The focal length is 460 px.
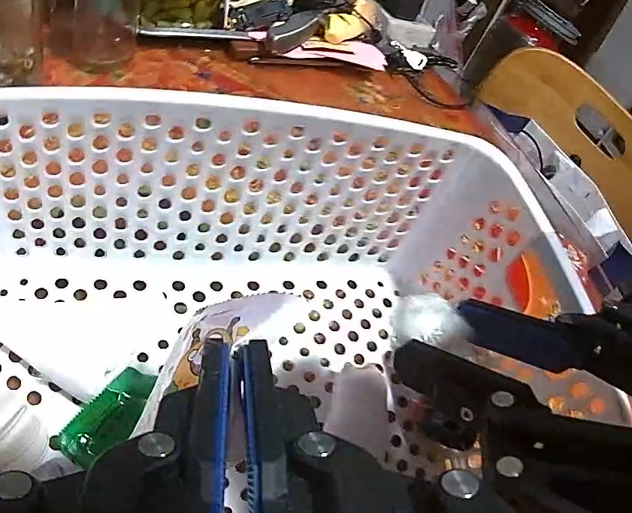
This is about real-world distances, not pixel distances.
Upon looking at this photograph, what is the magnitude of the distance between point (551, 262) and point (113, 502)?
0.724 ft

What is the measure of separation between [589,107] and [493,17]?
5.127 ft

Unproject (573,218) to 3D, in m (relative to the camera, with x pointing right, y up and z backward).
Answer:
(0.341, 0.043, -0.537)

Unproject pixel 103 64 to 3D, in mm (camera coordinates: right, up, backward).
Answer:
(-184, 171, -353)

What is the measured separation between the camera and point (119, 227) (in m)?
0.230

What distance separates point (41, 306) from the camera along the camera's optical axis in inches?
8.47

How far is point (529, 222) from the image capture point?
230 mm

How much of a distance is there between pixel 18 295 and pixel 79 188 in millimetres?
74

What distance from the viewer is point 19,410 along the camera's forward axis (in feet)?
0.559

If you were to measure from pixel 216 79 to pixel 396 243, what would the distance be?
23.6 centimetres

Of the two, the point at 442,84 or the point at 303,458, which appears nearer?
the point at 303,458

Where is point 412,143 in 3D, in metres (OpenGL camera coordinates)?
(0.052, 0.059, -0.236)

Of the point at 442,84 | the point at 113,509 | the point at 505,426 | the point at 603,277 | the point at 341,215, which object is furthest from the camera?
the point at 442,84

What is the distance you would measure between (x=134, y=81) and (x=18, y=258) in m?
0.217

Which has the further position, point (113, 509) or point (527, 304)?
point (527, 304)

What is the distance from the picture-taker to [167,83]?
1.245ft

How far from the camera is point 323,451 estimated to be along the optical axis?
79 millimetres

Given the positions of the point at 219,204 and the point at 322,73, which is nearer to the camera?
the point at 219,204

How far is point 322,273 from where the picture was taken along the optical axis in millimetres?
299

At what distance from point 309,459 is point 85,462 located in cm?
14.8

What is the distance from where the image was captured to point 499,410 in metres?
0.122

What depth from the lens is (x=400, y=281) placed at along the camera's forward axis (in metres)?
0.318

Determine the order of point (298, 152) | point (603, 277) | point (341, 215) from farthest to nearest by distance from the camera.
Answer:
point (603, 277), point (341, 215), point (298, 152)
